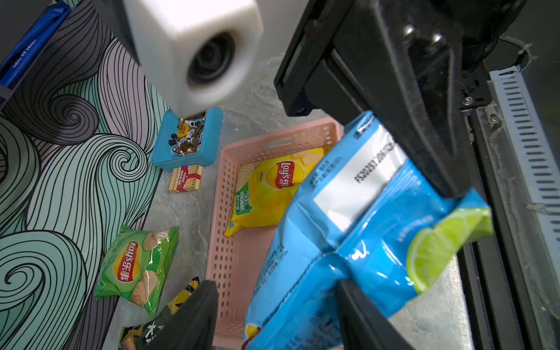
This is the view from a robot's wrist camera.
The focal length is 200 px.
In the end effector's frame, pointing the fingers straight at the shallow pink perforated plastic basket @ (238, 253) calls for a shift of 0.081 m left and 0.235 m down.
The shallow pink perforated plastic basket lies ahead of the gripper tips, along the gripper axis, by 0.244 m.
